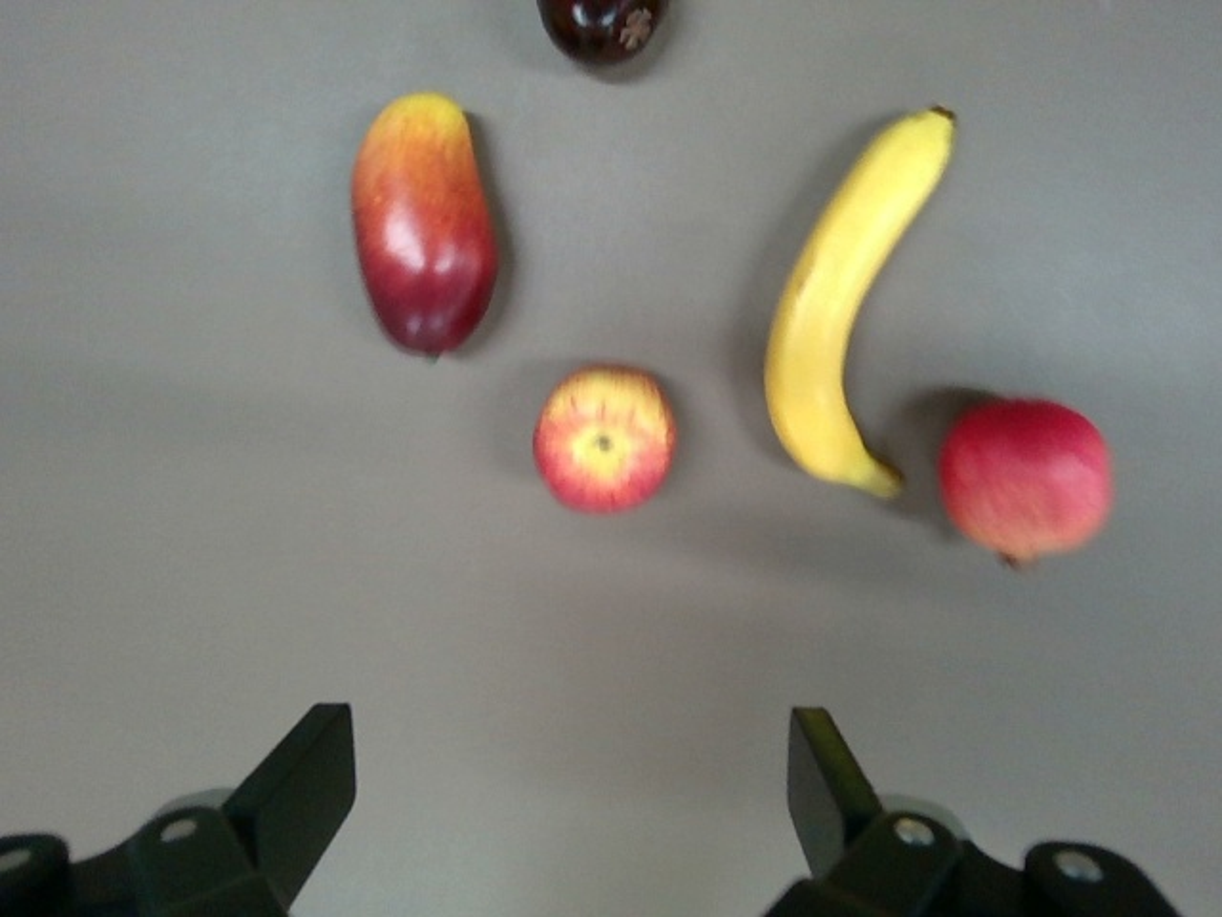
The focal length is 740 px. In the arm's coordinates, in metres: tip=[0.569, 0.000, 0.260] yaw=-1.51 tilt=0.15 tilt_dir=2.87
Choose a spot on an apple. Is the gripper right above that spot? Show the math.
Apple: at (606, 440)
Going straight down, the gripper lands at: (615, 499)
Gap right in the image: about -0.003 m
Gap up in the image: about 0.030 m
Image right, in the arm's axes = (cos(yaw), sin(yaw)) = (cos(-1.51), sin(-1.51)) = (0.061, -0.998)
Image up, in the arm's axes = (-sin(yaw), cos(yaw)) = (0.998, 0.061)
Move = gap right * image right + gap up * image up = -0.003 * (0.061, -0.998) + 0.030 * (0.998, 0.061) = (0.030, 0.005) m
Goal = tip + move = (0.569, 0.000) + (0.030, 0.005) = (0.599, 0.005) m
Length of the move = sqrt(0.030^2 + 0.005^2) = 0.030 m
Lined up (within 0.02 m)? 0.030 >= 0.02, so no
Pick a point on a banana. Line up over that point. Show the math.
Banana: at (839, 308)
Going straight down, the gripper lands at: (615, 499)
Gap right in the image: about 0.109 m
Gap up in the image: about 0.089 m
Image right, in the arm's axes = (cos(yaw), sin(yaw)) = (cos(-1.51), sin(-1.51)) = (0.061, -0.998)
Image up, in the arm's axes = (-sin(yaw), cos(yaw)) = (0.998, 0.061)
Move = gap right * image right + gap up * image up = 0.109 * (0.061, -0.998) + 0.089 * (0.998, 0.061) = (0.095, -0.103) m
Goal = tip + move = (0.569, 0.000) + (0.095, -0.103) = (0.664, -0.103) m
Length of the move = sqrt(0.095^2 + (-0.103)^2) = 0.140 m
Lined up before the move (within 0.02 m)? 0.140 >= 0.02, so no
